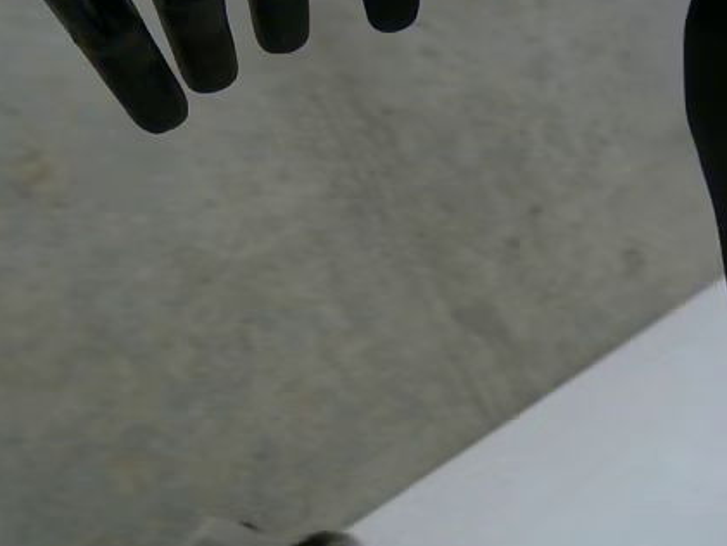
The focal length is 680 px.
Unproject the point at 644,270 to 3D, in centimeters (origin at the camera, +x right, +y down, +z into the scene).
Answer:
(29.3, -0.3, 68.7)

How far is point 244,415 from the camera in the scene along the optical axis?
0.584m

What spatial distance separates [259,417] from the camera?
0.587 m

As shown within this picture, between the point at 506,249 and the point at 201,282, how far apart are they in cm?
28.4

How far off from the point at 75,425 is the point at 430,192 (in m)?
0.364

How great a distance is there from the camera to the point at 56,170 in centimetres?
57.0

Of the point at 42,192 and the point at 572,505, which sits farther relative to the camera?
the point at 42,192

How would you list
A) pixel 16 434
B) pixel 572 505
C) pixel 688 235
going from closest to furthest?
pixel 572 505, pixel 16 434, pixel 688 235

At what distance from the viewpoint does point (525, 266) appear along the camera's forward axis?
2.143ft

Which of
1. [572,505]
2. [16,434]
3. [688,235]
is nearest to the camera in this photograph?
[572,505]

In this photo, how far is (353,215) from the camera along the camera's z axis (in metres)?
0.615

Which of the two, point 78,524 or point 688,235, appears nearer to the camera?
point 78,524

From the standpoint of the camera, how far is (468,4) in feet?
2.155

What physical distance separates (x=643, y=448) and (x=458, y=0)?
0.447 m

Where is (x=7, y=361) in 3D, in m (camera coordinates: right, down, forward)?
(-0.281, 0.071, 0.553)

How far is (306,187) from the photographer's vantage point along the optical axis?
23.88 inches

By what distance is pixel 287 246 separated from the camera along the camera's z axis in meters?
0.600

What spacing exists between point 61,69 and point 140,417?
0.963 feet

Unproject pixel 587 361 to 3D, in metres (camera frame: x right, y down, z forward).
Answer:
(0.224, 0.089, 0.660)

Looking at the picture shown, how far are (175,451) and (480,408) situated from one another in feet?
0.899

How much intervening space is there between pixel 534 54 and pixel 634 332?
299 mm

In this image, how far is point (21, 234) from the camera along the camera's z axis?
561mm
